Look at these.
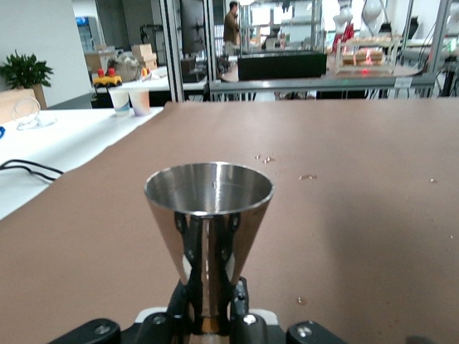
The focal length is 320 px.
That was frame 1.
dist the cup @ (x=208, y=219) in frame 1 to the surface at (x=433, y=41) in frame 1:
1972 mm
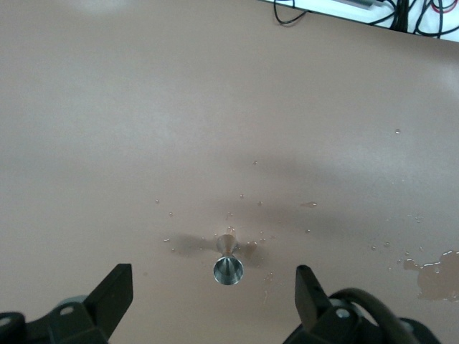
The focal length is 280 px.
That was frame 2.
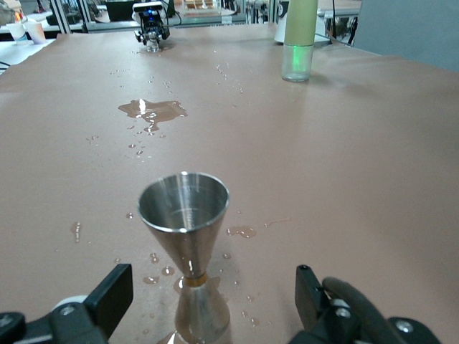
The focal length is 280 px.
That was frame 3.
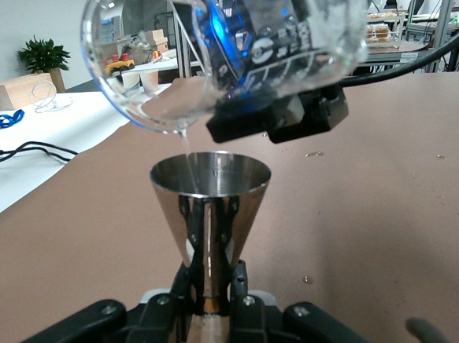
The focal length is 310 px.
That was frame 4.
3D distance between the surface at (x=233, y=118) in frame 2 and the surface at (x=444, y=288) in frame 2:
560 mm
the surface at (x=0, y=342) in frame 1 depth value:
279 mm
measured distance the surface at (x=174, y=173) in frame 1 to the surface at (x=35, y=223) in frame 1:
431 mm
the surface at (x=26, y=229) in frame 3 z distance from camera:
292 mm
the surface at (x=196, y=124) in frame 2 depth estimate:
520 mm
